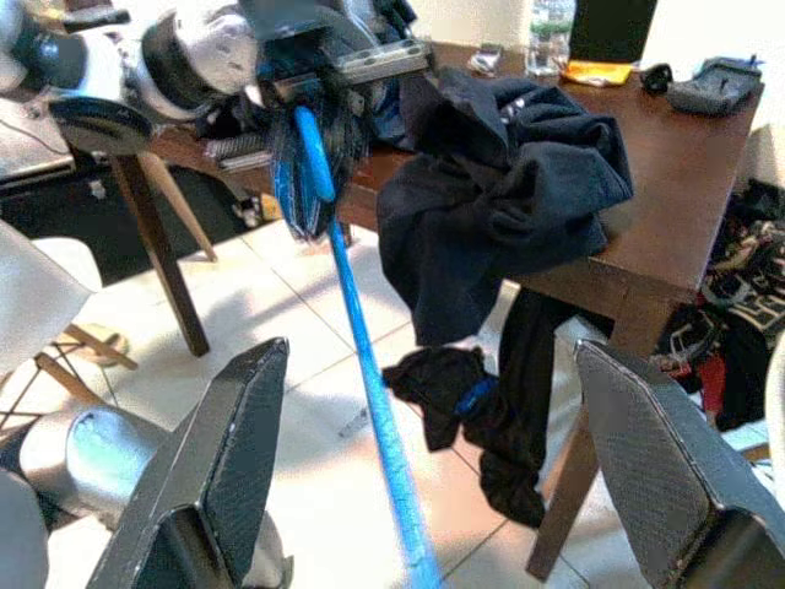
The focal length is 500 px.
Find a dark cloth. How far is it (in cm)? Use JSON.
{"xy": [499, 199], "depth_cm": 43.8}
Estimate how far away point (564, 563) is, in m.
0.915
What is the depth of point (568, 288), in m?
0.485
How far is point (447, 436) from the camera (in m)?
1.042
